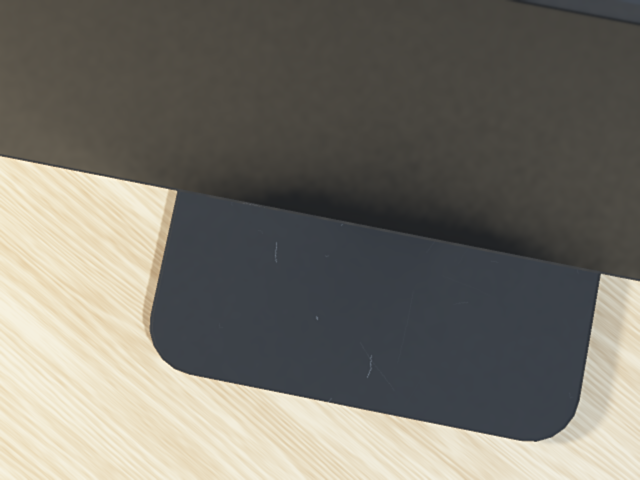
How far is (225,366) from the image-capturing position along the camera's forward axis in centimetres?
55.4

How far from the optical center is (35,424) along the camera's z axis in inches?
22.09

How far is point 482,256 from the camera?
22.08 inches

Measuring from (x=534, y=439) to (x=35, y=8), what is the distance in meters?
0.376

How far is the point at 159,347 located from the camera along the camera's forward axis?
556 millimetres

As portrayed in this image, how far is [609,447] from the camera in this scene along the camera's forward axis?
559mm

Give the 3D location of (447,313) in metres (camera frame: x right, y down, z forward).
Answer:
(0.064, 0.037, 0.557)

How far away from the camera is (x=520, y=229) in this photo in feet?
1.370

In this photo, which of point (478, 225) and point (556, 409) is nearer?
point (478, 225)

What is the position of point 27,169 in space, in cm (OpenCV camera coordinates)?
(-15.3, -3.7, 57.7)

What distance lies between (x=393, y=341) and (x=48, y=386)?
177mm

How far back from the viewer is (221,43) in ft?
0.820

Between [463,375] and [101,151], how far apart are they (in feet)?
0.734

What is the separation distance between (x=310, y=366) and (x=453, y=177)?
22.9 cm

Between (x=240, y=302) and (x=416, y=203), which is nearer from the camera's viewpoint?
(x=416, y=203)

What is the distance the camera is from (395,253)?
22.09 inches

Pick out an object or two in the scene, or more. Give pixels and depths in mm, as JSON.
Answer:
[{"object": "monitor", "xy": [366, 150], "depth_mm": 332}]
